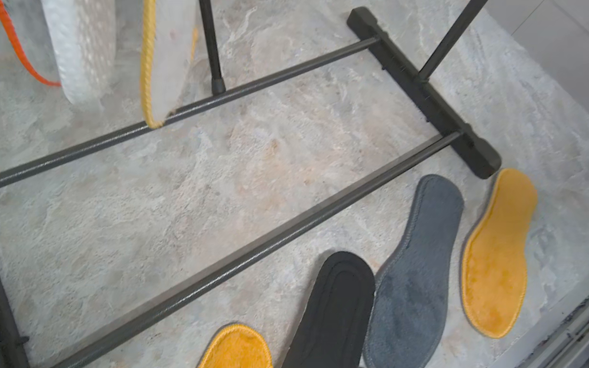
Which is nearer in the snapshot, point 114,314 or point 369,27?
point 114,314

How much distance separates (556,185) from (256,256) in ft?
1.561

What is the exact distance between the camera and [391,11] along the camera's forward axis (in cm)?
62.1

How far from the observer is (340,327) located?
12.58 inches

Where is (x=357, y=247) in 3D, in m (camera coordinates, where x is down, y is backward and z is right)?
(0.070, -0.374, 0.070)

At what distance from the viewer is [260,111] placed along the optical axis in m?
0.421

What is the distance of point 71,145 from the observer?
1.082ft

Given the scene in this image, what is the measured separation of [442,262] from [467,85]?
1.070 feet

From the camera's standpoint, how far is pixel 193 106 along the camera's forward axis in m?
0.387

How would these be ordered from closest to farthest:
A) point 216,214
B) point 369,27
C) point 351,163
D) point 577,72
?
point 216,214, point 351,163, point 369,27, point 577,72

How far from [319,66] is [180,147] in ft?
0.787

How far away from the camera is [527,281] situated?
16.67 inches

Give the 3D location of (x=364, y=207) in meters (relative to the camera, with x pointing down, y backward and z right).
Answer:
(0.028, -0.401, 0.082)

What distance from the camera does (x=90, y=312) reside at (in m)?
0.268

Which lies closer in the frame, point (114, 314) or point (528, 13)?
point (114, 314)

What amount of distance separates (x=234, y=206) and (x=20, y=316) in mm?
214

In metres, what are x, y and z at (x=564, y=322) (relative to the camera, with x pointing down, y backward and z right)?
(0.157, -0.412, 0.320)

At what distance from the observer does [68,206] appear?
0.990 ft

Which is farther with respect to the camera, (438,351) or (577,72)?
(577,72)

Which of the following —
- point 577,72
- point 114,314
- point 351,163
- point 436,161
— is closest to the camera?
point 114,314

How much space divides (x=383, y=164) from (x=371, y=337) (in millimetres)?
208

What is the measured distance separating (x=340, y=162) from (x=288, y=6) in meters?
0.288

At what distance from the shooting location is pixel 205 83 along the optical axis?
41.7 cm
